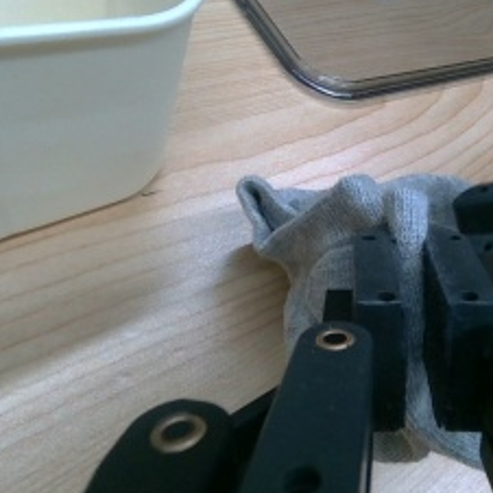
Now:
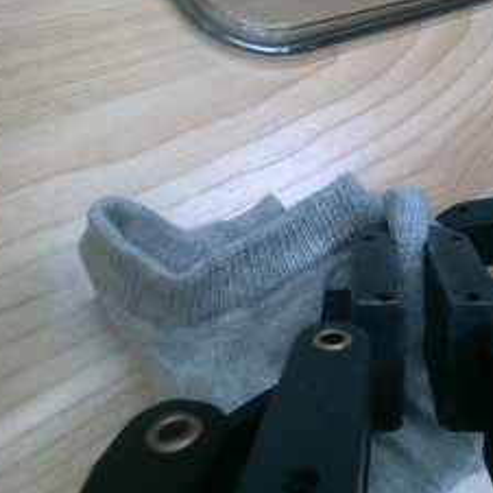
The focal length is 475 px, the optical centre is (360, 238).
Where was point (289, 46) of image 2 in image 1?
[351, 93]
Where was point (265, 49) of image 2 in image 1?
[335, 94]
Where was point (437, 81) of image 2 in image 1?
[455, 127]
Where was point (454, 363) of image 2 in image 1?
on the gripper
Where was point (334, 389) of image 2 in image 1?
on the gripper
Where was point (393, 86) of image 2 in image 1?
[424, 127]
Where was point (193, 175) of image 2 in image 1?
[289, 173]
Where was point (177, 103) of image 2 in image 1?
[278, 125]
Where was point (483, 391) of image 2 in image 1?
on the gripper
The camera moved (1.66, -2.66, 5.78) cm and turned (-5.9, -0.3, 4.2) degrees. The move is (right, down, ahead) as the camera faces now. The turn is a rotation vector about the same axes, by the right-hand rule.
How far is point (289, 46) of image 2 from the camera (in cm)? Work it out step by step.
Same point in image 1: (351, 93)
Lens distortion: small
Corrected for the turn = (351, 93) rotated by (5.9, 0.3, -4.2) degrees = (340, 39)
Parallax in x = 340 - 289 = 51 px
Pixels from centre = 340 - 360 = -20 px
Depth = (focal length · move right - pixels from centre · move ahead) / parallax = (475 · 1.66 - (-20) · 5.78) / 51 = (788.5 - (-115.6)) / 51 = 904.1 / 51 = 17.7 cm
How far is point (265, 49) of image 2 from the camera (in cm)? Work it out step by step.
Same point in image 1: (335, 94)
Lens distortion: small
Corrected for the turn = (335, 94) rotated by (5.9, 0.3, -4.2) degrees = (324, 41)
Parallax in x = 324 - 265 = 59 px
Pixels from centre = 324 - 360 = -36 px
Depth = (focal length · move right - pixels from centre · move ahead) / parallax = (475 · 1.66 - (-36) · 5.78) / 59 = (788.5 - (-208.08)) / 59 = 996.58 / 59 = 16.9 cm
